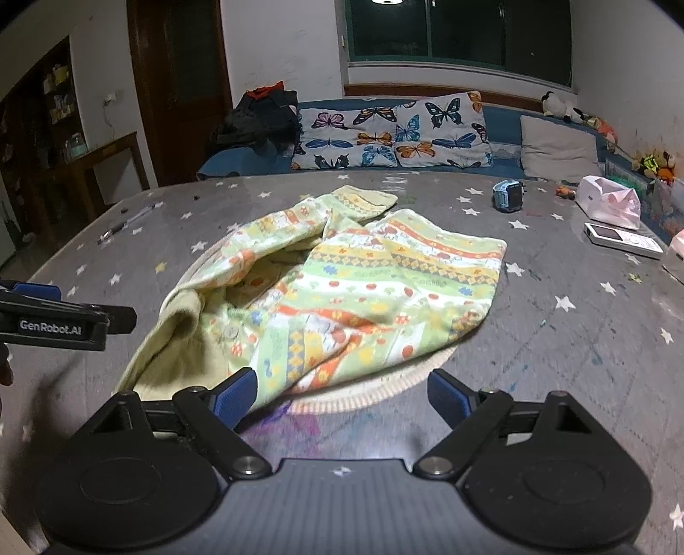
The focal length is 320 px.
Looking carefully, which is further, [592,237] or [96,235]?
[96,235]

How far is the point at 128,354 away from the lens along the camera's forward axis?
24.6 centimetres

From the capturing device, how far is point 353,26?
6.461ft

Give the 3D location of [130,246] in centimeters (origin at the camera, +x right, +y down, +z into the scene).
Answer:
(-33.8, -7.8, 42.4)

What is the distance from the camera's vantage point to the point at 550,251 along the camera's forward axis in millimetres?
332

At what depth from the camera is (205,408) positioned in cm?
7.7

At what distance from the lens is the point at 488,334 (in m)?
0.24

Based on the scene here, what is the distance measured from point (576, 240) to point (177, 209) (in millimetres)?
660

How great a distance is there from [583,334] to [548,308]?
44mm

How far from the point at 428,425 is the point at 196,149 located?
260.2 centimetres

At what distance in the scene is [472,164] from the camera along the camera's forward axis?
1.64 meters

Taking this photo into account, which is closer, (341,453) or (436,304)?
(341,453)

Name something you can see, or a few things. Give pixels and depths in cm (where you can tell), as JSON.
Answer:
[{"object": "small patterned garment", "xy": [342, 289], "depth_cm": 27.3}, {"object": "round beige mat", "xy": [384, 386], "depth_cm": 21.1}, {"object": "white plastic bag", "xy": [608, 200]}, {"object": "blue watch", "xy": [509, 194], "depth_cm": 40.2}, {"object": "grey star-print table", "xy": [555, 341], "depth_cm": 22.4}]

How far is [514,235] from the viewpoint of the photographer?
363 mm

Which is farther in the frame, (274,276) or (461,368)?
(274,276)

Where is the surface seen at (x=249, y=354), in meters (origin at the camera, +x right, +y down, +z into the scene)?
(-0.069, 0.045, 0.229)

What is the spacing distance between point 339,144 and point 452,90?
3.559 ft

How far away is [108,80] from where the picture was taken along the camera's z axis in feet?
5.58
